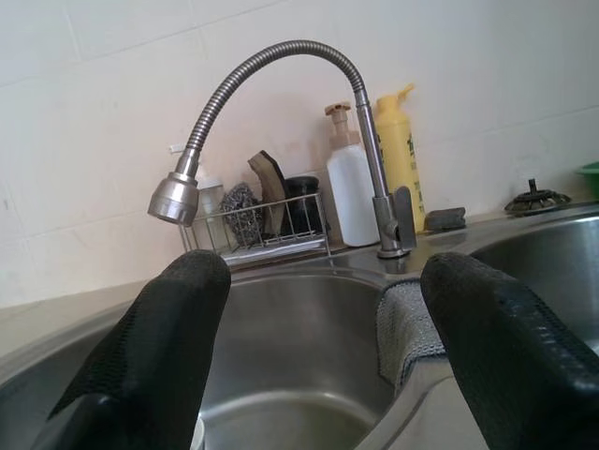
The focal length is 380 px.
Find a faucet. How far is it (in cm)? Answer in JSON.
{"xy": [173, 203], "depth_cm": 31.8}
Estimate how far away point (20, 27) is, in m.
0.57
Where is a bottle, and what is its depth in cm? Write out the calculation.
Location: (346, 164)
Endpoints: (334, 104), (364, 245)
Apparent size = sqrt((364 - 334)^2 + (245 - 104)^2) = 144 px
Physical size ≈ 18.6 cm
Distance = focal length * physical size / apparent size = 380 * 18.6 / 144 = 49.1 cm
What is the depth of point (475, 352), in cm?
7.5
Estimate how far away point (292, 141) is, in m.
0.55
